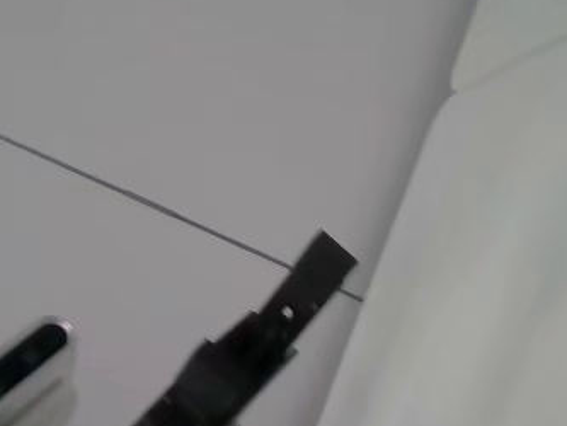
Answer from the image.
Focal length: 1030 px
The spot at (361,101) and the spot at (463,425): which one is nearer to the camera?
spot at (463,425)

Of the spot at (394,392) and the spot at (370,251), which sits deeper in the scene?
spot at (370,251)

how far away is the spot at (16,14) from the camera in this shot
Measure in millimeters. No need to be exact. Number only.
884

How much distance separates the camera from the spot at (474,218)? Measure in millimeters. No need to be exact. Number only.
769

